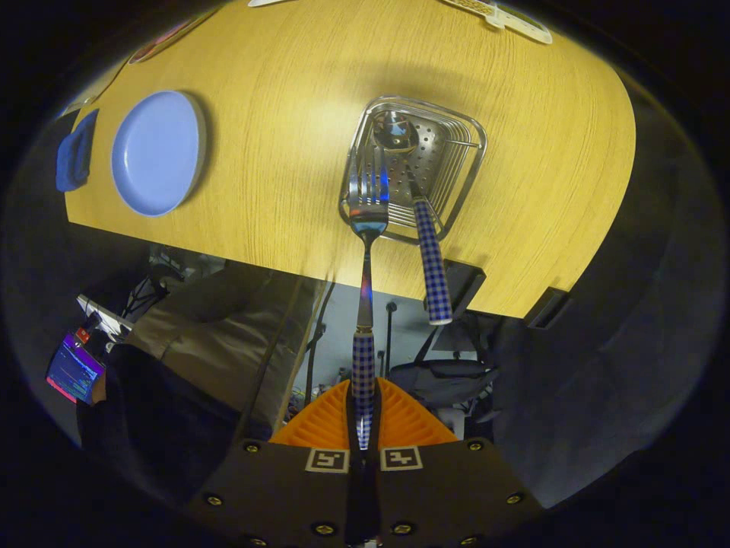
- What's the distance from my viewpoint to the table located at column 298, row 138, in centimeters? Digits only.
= 21.4
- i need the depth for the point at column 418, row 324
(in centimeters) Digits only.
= 135.5
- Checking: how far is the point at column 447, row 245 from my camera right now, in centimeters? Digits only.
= 27.8
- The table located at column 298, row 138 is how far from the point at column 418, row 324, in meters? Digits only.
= 1.294
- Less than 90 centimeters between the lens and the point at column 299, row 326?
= yes
